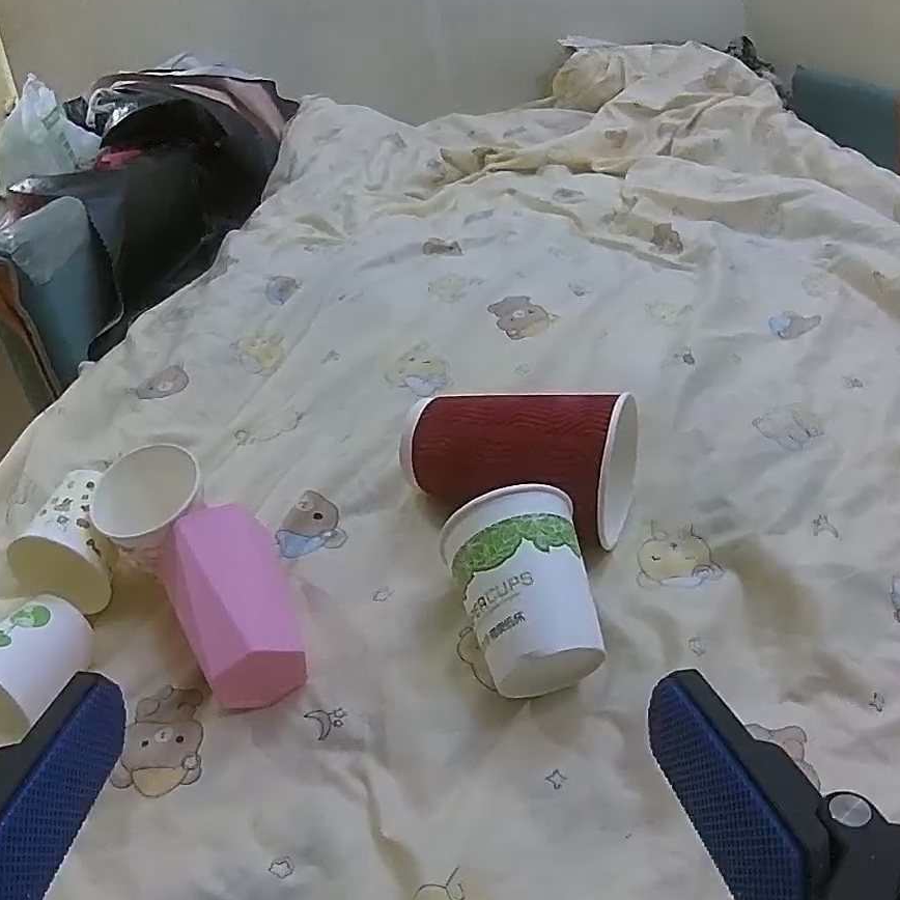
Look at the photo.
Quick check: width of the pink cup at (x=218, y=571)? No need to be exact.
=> Approx. 6 centimeters.
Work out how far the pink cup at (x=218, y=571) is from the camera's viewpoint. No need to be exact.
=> Approx. 31 centimeters.
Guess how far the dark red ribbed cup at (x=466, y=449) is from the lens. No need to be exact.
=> Approx. 35 centimeters.
